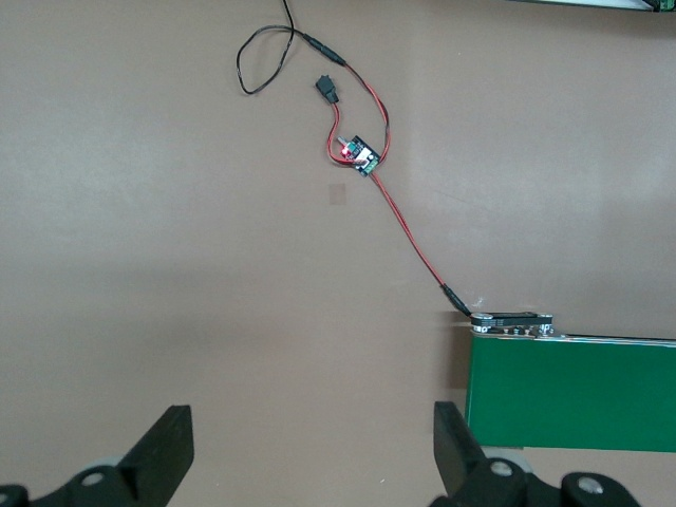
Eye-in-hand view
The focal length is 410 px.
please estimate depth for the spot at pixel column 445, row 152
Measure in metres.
The depth is 0.579 m.
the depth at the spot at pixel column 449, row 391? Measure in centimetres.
I'd say 61.5 cm.
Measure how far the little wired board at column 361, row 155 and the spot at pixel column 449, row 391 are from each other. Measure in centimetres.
They're about 37.1 cm apart.
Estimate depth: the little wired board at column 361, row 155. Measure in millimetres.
About 567 mm.
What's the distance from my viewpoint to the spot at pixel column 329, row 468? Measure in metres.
0.623 m, roughly.
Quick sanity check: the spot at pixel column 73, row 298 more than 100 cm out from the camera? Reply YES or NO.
NO
